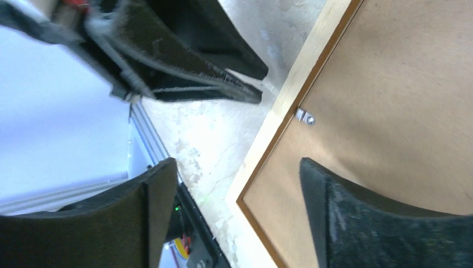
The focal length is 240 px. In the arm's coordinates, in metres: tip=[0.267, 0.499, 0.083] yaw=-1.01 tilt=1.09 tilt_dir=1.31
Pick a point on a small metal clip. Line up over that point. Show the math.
Small metal clip: at (304, 116)
Going straight down, the gripper lands at: (297, 150)
Gap right in the picture ≈ 0.007 m
Gap up in the picture ≈ 0.025 m
Picture right, in the arm's axes = (cos(yaw), sin(yaw)) = (cos(-1.01), sin(-1.01)) = (0.532, -0.847)
Picture up, in the arm's axes = (-sin(yaw), cos(yaw)) = (0.847, 0.532)
Move = gap right × picture right + gap up × picture up = 0.007 × (0.532, -0.847) + 0.025 × (0.847, 0.532) = (0.025, 0.007) m
Goal = tip + move = (0.267, 0.499) + (0.025, 0.007) = (0.292, 0.506) m
Distance to move = √(0.025² + 0.007²) = 0.026 m
Lined up before the move (within 0.02 m)? 0.026 ≥ 0.02, so no
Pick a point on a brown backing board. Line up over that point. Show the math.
Brown backing board: at (388, 100)
Going straight down, the gripper lands at: (297, 150)
Gap right in the picture ≈ 0.061 m
Gap up in the picture ≈ 0.039 m
Picture right, in the arm's axes = (cos(yaw), sin(yaw)) = (cos(-1.01), sin(-1.01)) = (0.532, -0.847)
Picture up, in the arm's axes = (-sin(yaw), cos(yaw)) = (0.847, 0.532)
Move = gap right × picture right + gap up × picture up = 0.061 × (0.532, -0.847) + 0.039 × (0.847, 0.532) = (0.065, -0.031) m
Goal = tip + move = (0.267, 0.499) + (0.065, -0.031) = (0.332, 0.468) m
Distance to move = √(0.065² + (-0.031)²) = 0.072 m
Lined up before the move (within 0.02 m)? 0.072 ≥ 0.02, so no
